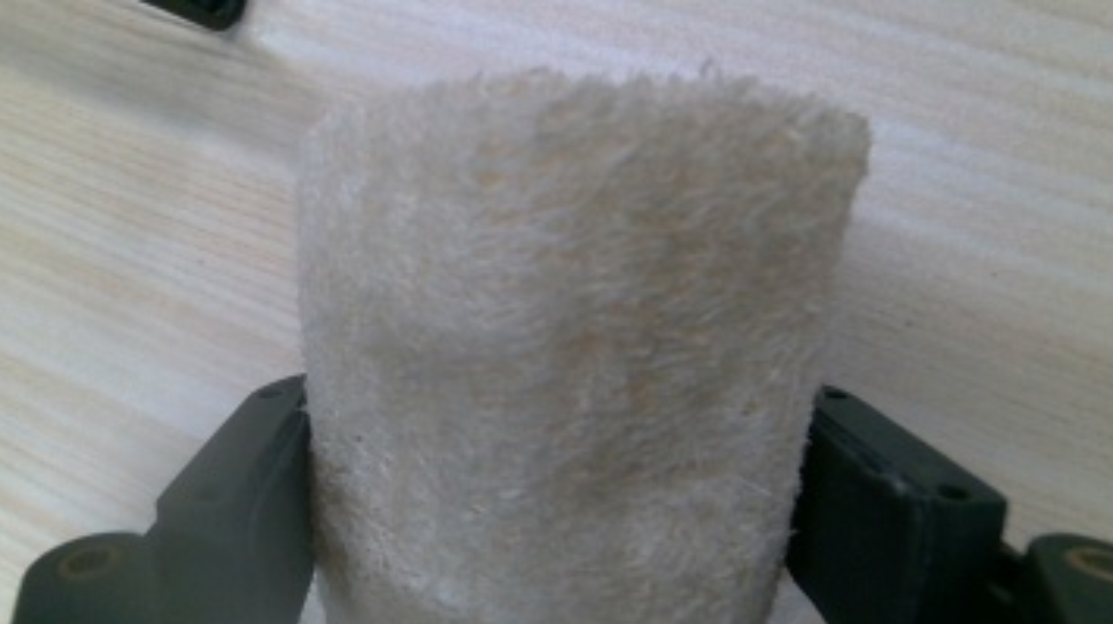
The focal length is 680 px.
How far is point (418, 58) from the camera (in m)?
0.120
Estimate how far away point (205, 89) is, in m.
0.130
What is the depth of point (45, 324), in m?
0.150
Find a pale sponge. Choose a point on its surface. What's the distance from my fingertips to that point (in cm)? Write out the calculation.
Where the fingertips would meet: pixel (535, 415), depth ≈ 11.2 cm
Pale sponge: pixel (572, 230), depth ≈ 5.6 cm
Ahead = object depth − fingertip depth = 5.6 − 11.2 = -5.6 cm
Right of the fingertips ≈ -0.1 cm
Down from the fingertips ≈ -1.9 cm
Distance = √(ahead² + right² + down²) = √((-5.6)² + (-0.1)² + (-1.9)²) = 5.9 cm
